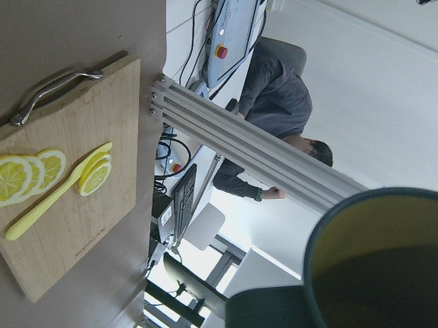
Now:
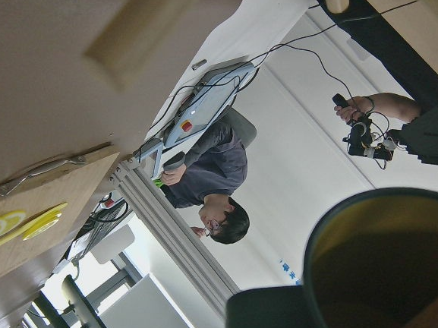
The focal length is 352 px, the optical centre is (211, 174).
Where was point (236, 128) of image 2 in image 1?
[283, 59]
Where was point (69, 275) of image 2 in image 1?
[166, 253]
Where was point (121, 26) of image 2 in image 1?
out of view
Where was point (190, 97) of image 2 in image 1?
[213, 15]
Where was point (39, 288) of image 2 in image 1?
[143, 274]
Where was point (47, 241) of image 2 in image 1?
[116, 203]
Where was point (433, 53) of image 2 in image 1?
out of view
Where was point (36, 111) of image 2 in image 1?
out of view
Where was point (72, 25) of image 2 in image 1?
out of view
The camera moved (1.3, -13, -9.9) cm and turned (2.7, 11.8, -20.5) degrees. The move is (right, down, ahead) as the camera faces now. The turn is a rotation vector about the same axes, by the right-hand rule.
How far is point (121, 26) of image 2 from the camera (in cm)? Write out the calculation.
Match in image 1: out of view, so can't triangulate
Depth ≈ 31.4 cm
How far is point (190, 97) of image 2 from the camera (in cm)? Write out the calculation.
Match in image 1: (213, 15)
Lens distortion: small
With the camera's turn undone = (213, 15) rotated by (-2.7, -11.8, 20.5) degrees = (194, 32)
Shift in y = 32 - 97 = -65 px
Pixels from centre = 32 - 174 = -142 px
Depth = (focal length × move down - pixels from centre × move ahead) / shift = (352 × (-13) - (-142) × (-9.9)) / (-65) = (-4576 - 1405.8) / (-65) = -5981.8 / (-65) = 92.0 cm
